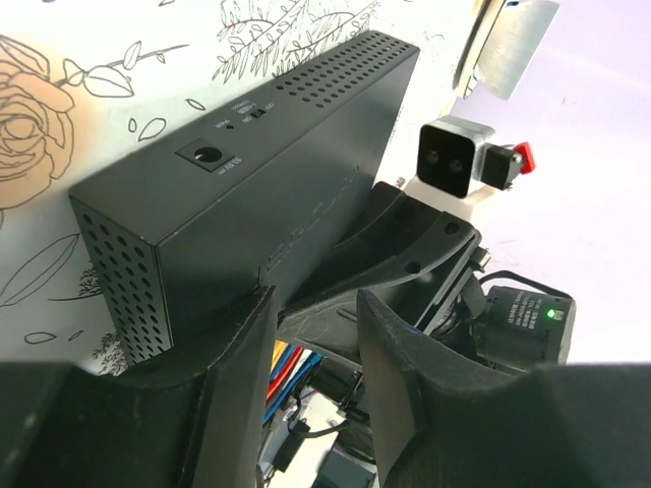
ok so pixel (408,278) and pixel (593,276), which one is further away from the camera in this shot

Pixel (593,276)

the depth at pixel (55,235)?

0.085 m

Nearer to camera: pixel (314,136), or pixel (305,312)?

Pixel (314,136)

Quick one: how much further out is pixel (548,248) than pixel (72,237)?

0.592 m

